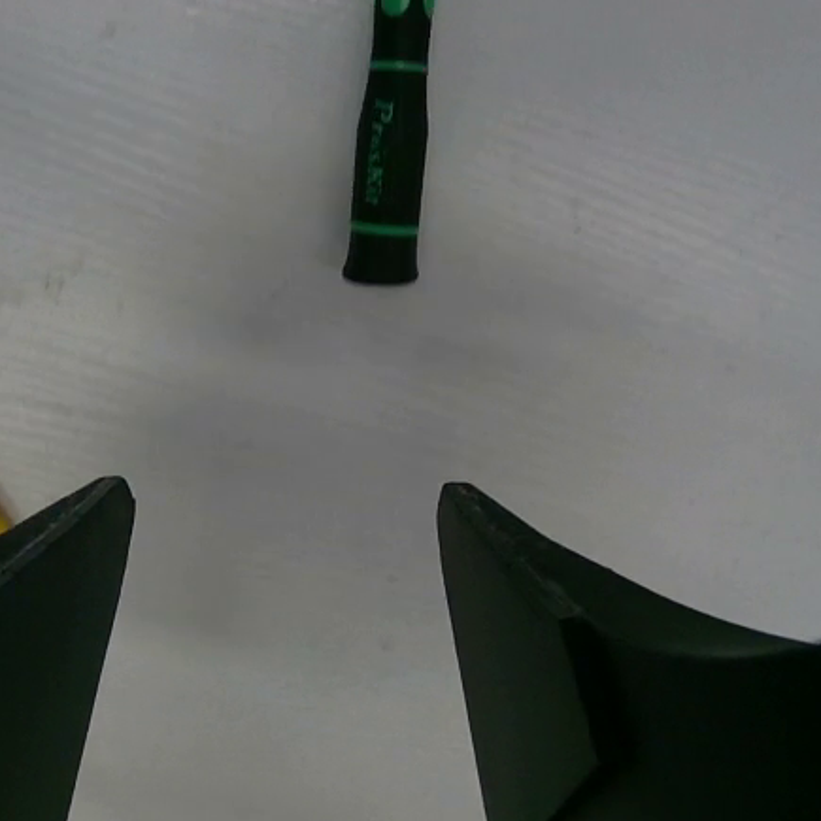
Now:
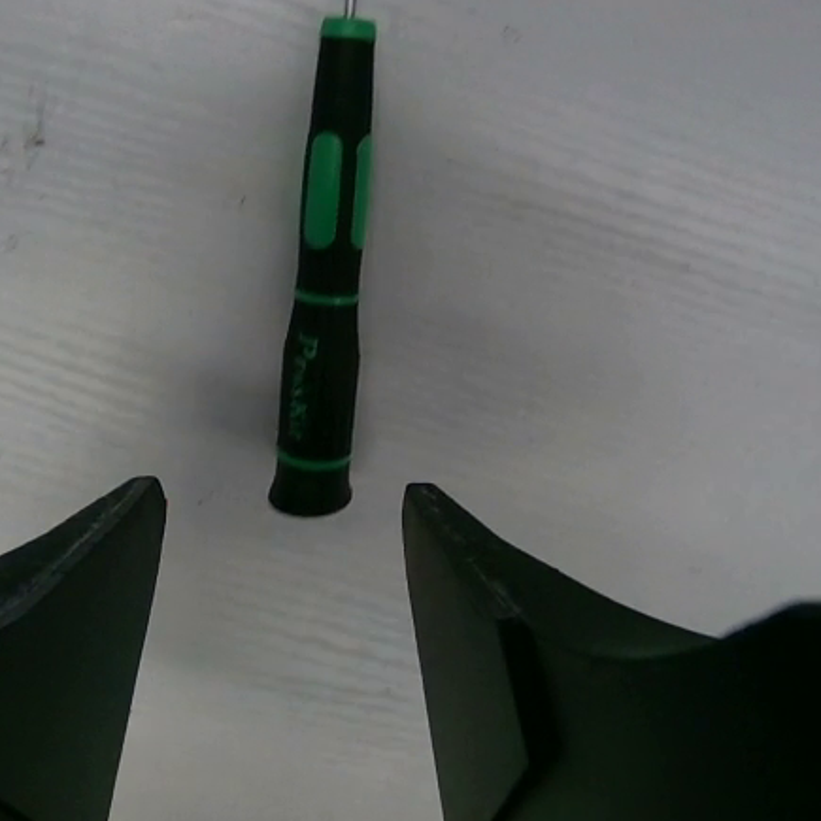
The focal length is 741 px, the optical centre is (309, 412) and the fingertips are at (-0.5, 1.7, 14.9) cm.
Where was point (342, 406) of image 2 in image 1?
[413, 175]
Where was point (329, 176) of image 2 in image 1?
out of view
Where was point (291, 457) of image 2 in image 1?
[366, 224]
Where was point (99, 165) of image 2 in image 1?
out of view
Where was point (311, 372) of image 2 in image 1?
[387, 137]
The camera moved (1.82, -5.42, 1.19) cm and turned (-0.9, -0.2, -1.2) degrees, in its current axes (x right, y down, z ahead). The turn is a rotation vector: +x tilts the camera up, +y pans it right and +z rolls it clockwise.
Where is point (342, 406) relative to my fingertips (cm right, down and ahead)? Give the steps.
Same point in image 1: (413, 175)
Lens distortion: small
Corrected for the turn = (413, 175) rotated by (0.9, 0.2, 1.2) degrees = (421, 164)
Shift in y = 164 − 406 = -242 px
Pixels from centre = 164 − 412 = -248 px
Depth = (focal length × move down − pixels from centre × move ahead) / shift = (741 × (-5.42) − (-248) × 1.19) / (-242) = (-4016.22 − (-295.12)) / (-242) = -3721.1 / (-242) = 15.4 cm
Right of the camera = (x − centre x) × depth / focal length = (342 − 309) × 15.4 / 741 = 0.7 cm
Down from the camera = (y − centre y) × depth / focal length = (406 − 412) × 15.4 / 741 = -0.1 cm
Offset = (right, down, depth) − fingertips = (0.7, -0.1, 15.4) − (-0.5, 1.7, 14.9) = (1.2, -1.8, 0.5) cm
Would closing now pinch that exact spot? no
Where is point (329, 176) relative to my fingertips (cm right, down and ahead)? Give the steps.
Same point in image 1: out of view, so can't triangulate
Estimated depth ≈ 13.5 cm
Right of the camera = (x − centre x) × depth / focal length = (329 − 309) × 13.5 / 741 = 0.4 cm
Down from the camera = (y − centre y) × depth / focal length = (176 − 412) × 13.5 / 741 = -4.3 cm
Offset = (right, down, depth) − fingertips = (0.4, -4.3, 13.5) − (-0.5, 1.7, 14.9) = (0.9, -6.0, -1.4) cm
Would closing now pinch that exact spot? no
